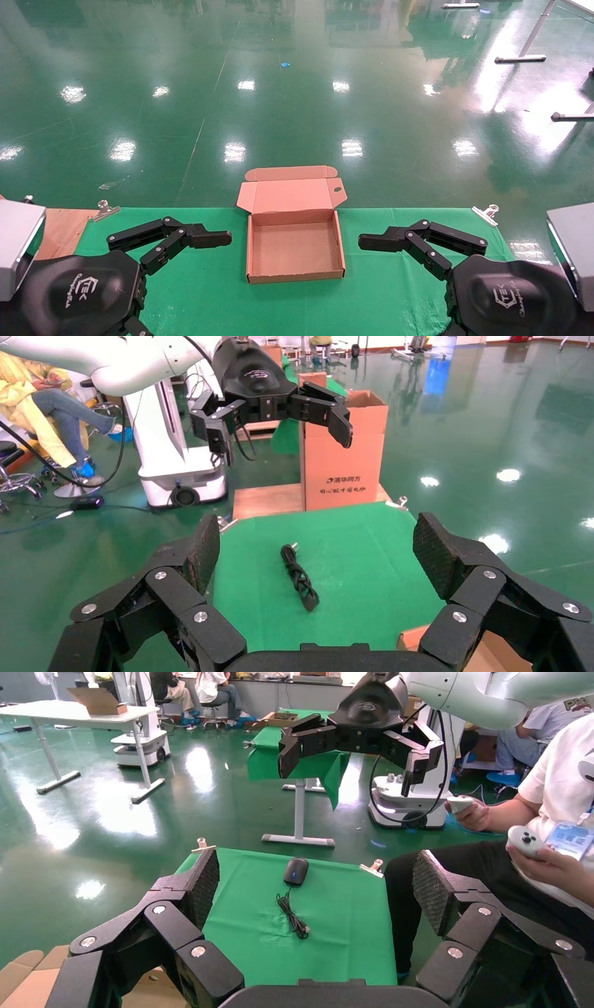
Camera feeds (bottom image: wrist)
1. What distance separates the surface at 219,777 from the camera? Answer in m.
about 3.405 m
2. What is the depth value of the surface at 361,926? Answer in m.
about 0.736 m
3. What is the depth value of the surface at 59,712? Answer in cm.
about 267.6 cm
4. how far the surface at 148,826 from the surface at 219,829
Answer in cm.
about 57.9 cm
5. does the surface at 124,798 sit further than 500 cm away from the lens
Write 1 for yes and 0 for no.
0
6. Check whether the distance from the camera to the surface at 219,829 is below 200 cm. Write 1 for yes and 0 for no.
0
